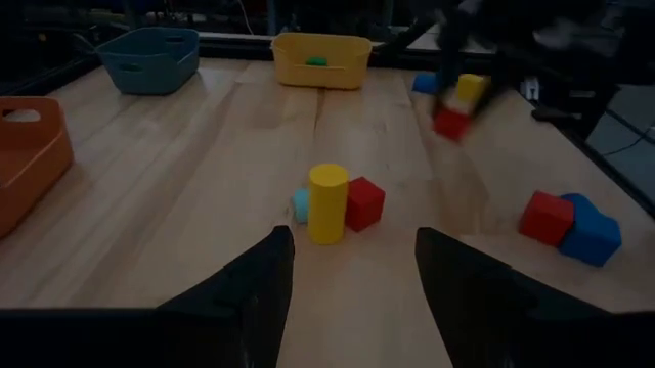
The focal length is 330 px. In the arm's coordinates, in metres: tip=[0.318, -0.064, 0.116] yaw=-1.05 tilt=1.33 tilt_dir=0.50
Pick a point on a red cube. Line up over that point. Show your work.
Red cube: pixel (364, 193)
Going straight down, the gripper lands: below the picture
Error right in the picture ≈ 0.022 m
Error up in the picture ≈ 0.139 m
Picture right, in the arm's axes = (cos(yaw), sin(yaw)) = (cos(-1.05), sin(-1.05)) = (0.498, -0.867)
Picture up, in the arm's axes = (-sin(yaw), cos(yaw)) = (0.867, 0.498)
Move = error right * picture right + error up * picture up = 0.022 * (0.498, -0.867) + 0.139 * (0.867, 0.498) = (0.131, 0.050) m
New position = tip + move = (0.318, -0.064) + (0.131, 0.050) = (0.449, -0.014) m
Distance to move = sqrt(0.131^2 + 0.050^2) = 0.140 m
Lined up already (within 0.02 m)? 0.140 >= 0.02, so no
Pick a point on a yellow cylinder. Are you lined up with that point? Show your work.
Yellow cylinder: pixel (329, 175)
Going straight down, the gripper lands: below the picture
Error right in the picture ≈ -0.008 m
Error up in the picture ≈ 0.121 m
Picture right, in the arm's axes = (cos(yaw), sin(yaw)) = (cos(-1.05), sin(-1.05)) = (0.498, -0.867)
Picture up, in the arm's axes = (-sin(yaw), cos(yaw)) = (0.867, 0.498)
Move = error right * picture right + error up * picture up = -0.008 * (0.498, -0.867) + 0.121 * (0.867, 0.498) = (0.101, 0.067) m
New position = tip + move = (0.318, -0.064) + (0.101, 0.067) = (0.419, 0.003) m
Distance to move = sqrt(0.101^2 + 0.067^2) = 0.121 m
Lined up (within 0.02 m)? 0.121 >= 0.02, so no
